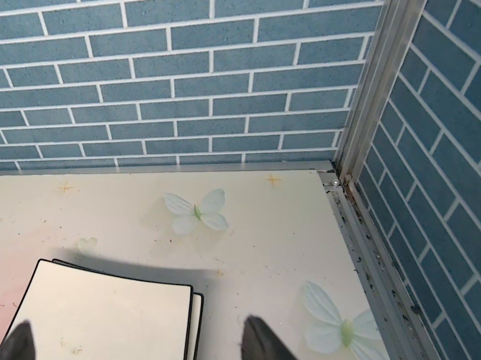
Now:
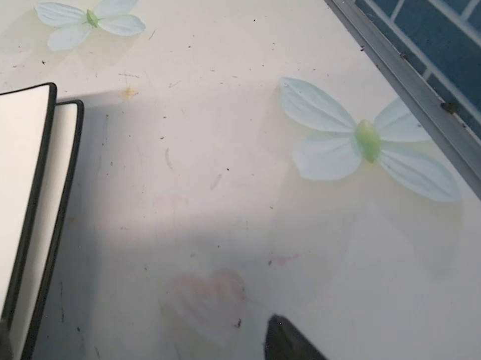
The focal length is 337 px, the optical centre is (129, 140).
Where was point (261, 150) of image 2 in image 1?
[288, 327]
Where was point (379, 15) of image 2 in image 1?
[381, 229]
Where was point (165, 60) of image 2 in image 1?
[239, 254]
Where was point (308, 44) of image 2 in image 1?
[324, 258]
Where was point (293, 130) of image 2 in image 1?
[307, 317]
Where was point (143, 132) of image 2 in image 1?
[226, 301]
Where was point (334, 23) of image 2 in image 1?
[343, 244]
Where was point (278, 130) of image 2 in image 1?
[298, 316]
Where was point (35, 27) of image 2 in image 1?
[164, 212]
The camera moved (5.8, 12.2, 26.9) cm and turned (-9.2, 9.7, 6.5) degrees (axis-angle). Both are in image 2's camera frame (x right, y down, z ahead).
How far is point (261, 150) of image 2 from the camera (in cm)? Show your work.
Match in image 1: (288, 327)
Lens distortion: small, but non-square pixels can throw off triangulation
Depth by eye ~ 21.8 cm
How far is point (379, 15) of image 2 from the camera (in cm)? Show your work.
Match in image 1: (381, 229)
Lens distortion: small, but non-square pixels can throw off triangulation
Depth by eye ~ 35.2 cm
